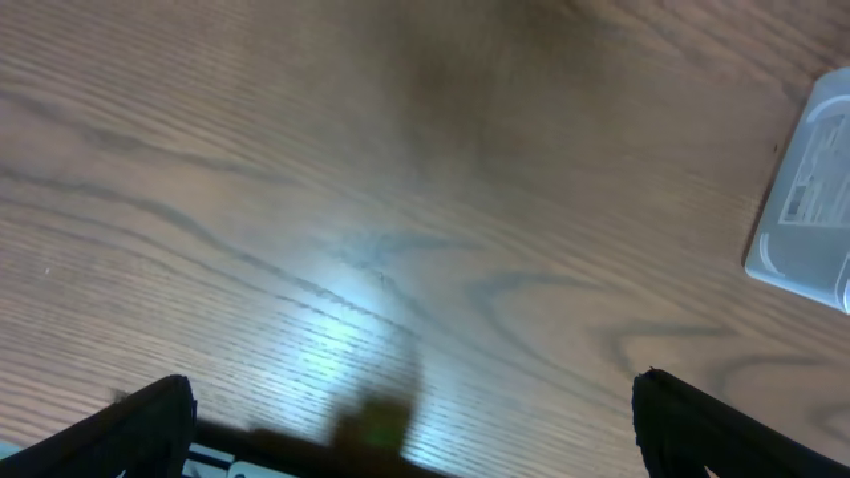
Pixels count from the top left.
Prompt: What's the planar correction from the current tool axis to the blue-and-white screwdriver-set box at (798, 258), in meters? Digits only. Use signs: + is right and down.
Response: (0.247, 0.064)

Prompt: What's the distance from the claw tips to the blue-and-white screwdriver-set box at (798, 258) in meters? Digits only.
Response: 0.311

